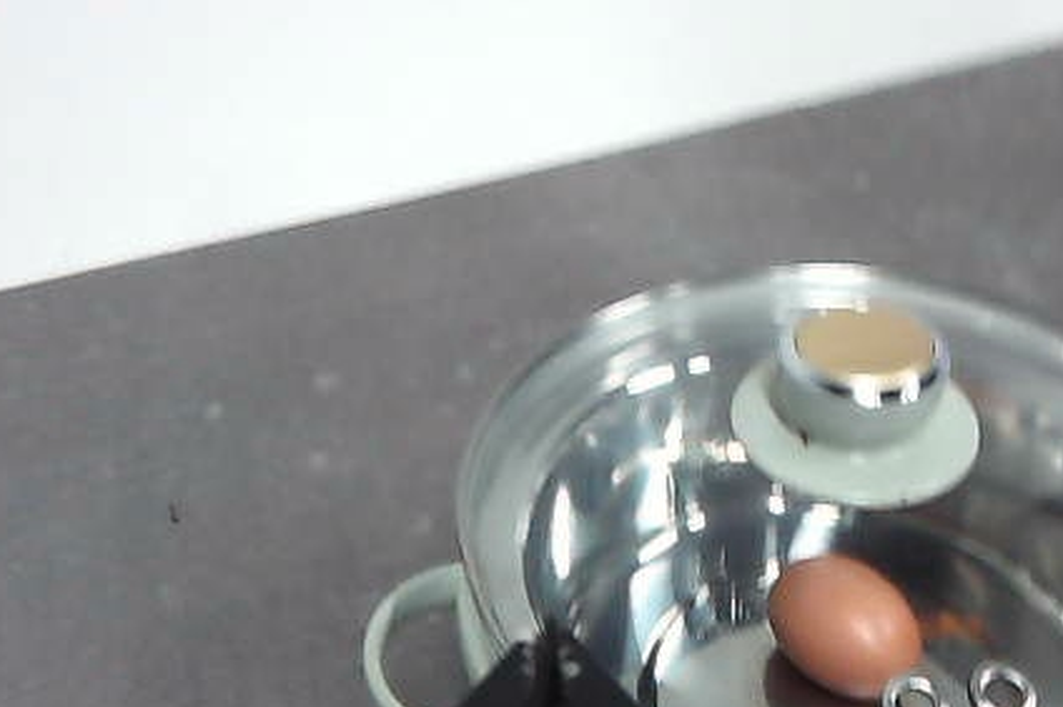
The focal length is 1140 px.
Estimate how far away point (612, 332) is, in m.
0.410
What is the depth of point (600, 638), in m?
0.416
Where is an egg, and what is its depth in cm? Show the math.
Location: (843, 625)
Endpoints: (787, 568), (895, 676)
Size in the image = √((895 − 787)² + (676 − 568)²) = 153 px
Real size ≈ 5.1 cm
Distance from the camera = focal length × real size ÷ size in the image = 1140 × 5.1 ÷ 153 = 38.0 cm
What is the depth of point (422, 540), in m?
0.548
